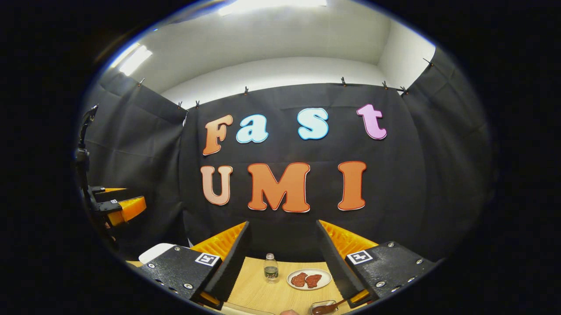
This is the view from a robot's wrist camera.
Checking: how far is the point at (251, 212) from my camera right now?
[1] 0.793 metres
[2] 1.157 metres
1
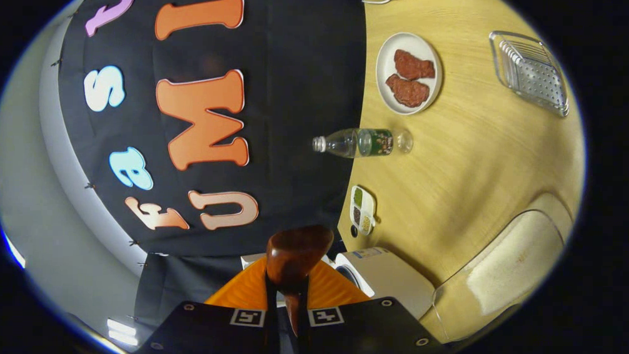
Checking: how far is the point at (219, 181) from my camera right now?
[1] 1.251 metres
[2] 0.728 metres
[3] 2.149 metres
2
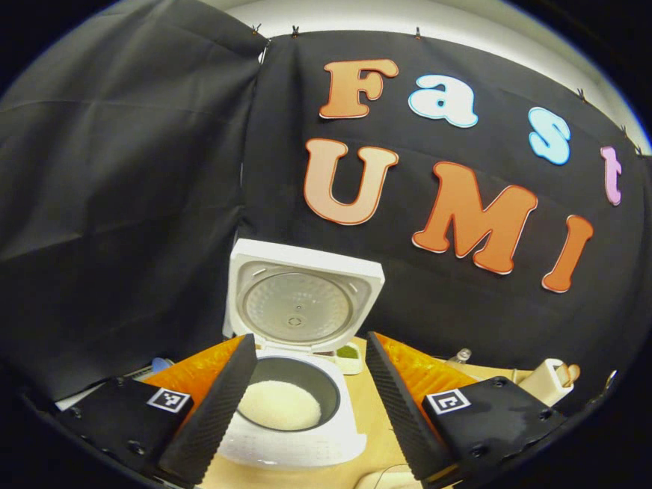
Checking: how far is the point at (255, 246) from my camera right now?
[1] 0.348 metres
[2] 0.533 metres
1
